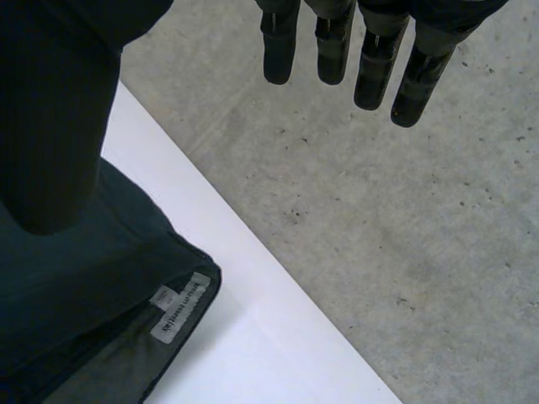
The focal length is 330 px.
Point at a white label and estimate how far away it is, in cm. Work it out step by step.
Pixel: (173, 320)
Opposite edges: (173, 301), (190, 313)
Size in pixels = sqrt((190 - 173)^2 + (313 - 301)^2) = 21 px
True size ≈ 1.8 cm
Distance = focal length * true size / size in pixels = 330 * 1.8 / 21 = 28.3 cm
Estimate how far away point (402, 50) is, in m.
0.463
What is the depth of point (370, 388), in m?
0.462
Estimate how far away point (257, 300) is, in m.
0.411
